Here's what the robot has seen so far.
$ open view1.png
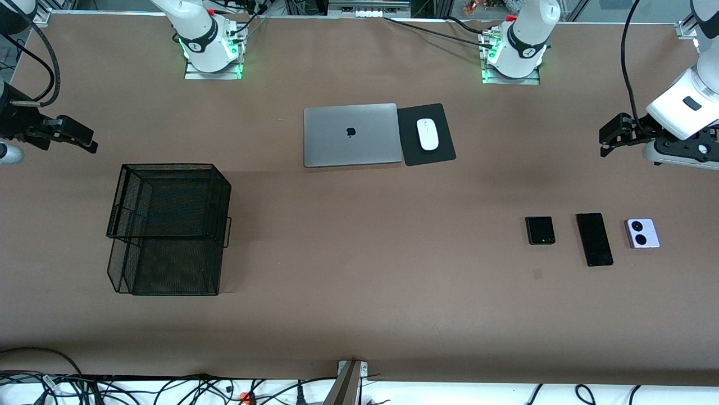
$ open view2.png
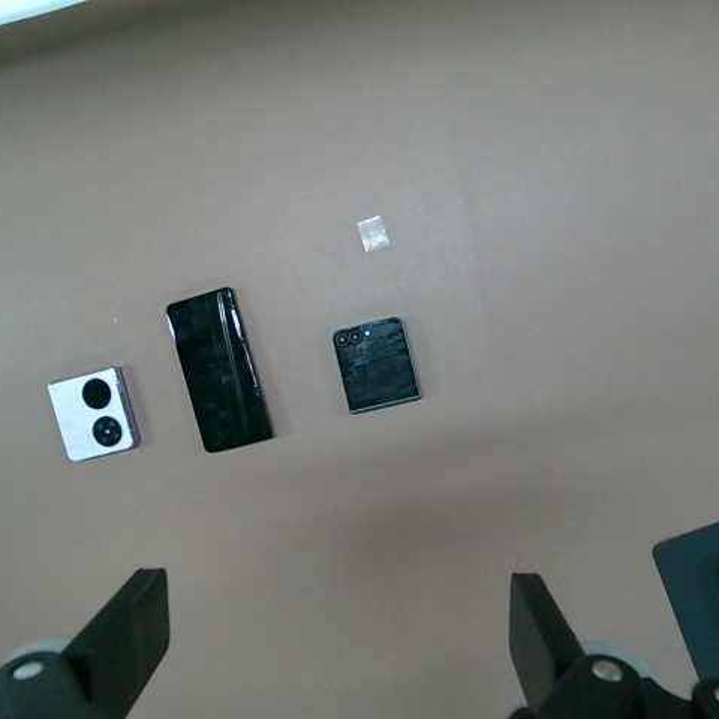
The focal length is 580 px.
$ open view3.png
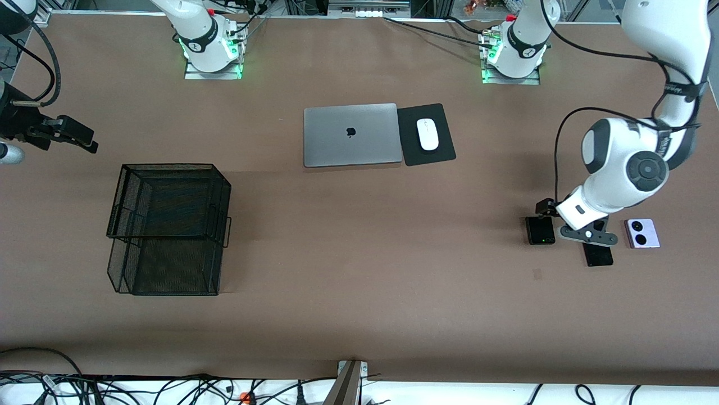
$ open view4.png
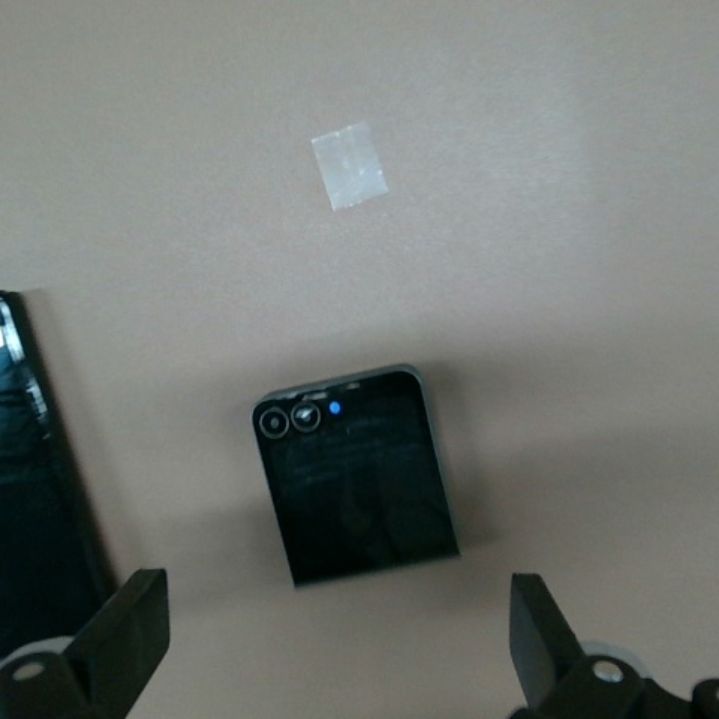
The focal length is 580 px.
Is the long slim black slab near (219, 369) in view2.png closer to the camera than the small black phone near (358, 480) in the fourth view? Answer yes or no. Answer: no
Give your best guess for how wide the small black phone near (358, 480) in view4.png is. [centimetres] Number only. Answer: 6.9
